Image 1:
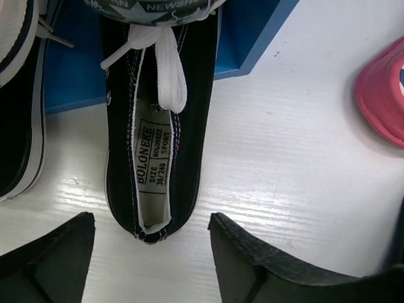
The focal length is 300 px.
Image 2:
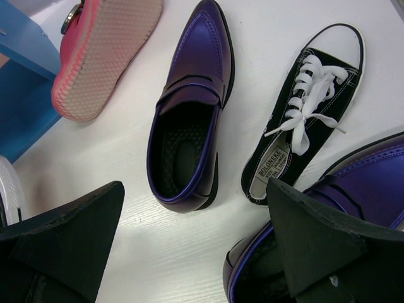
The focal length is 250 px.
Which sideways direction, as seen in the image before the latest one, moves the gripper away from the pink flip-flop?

Left.

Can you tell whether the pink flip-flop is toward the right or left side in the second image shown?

Left.

